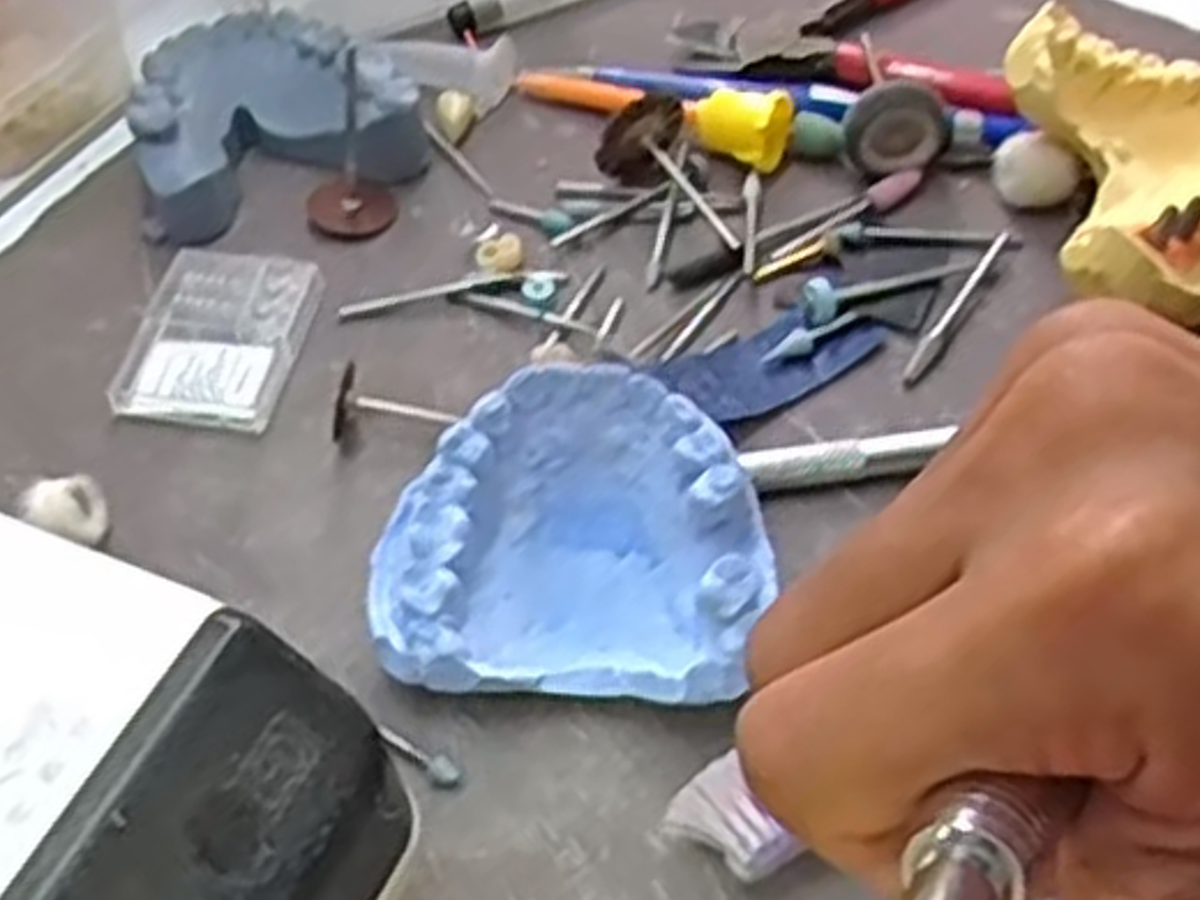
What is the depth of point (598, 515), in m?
0.25
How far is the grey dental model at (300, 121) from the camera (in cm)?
36.4
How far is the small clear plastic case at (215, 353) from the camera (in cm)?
32.8
